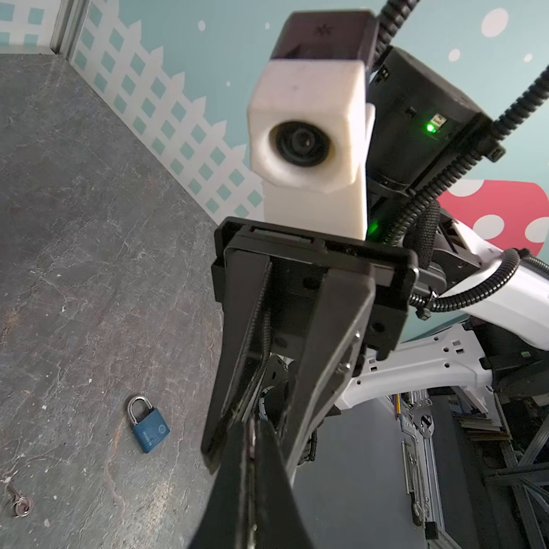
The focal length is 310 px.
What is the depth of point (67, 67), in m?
0.640
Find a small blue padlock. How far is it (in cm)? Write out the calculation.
Pixel: (150, 429)
Endpoints: (131, 398), (158, 443)
Size in pixels = sqrt((158 - 131)^2 + (443 - 398)^2) = 52 px
True size: about 6.4 cm
Distance from the camera = focal length * true size / size in pixels = 310 * 6.4 / 52 = 38.2 cm
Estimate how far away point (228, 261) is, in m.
0.143
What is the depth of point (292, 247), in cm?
14.5
